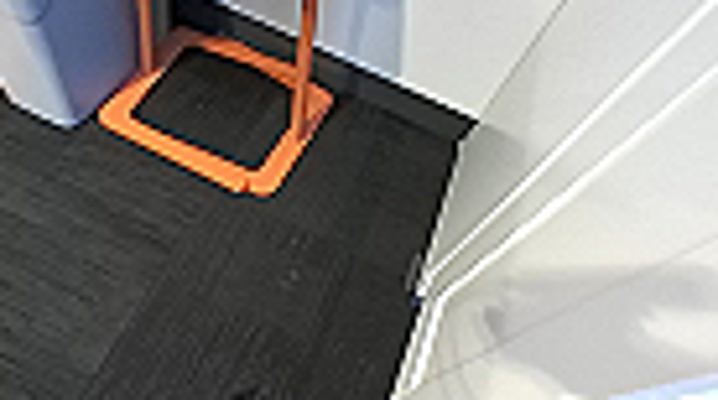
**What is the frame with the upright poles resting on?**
On the dark carpet.

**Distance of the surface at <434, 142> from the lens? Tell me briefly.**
The estimated depth of the surface at <434, 142> from the camera is 1.401 metres.

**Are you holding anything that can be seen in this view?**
No, nothing can be seen held in this view.

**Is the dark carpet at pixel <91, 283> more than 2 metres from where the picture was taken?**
no

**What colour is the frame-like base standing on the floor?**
The frame-like base is orange.

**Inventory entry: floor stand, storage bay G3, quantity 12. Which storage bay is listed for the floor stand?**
The floor stand is listed in storage bay G3.

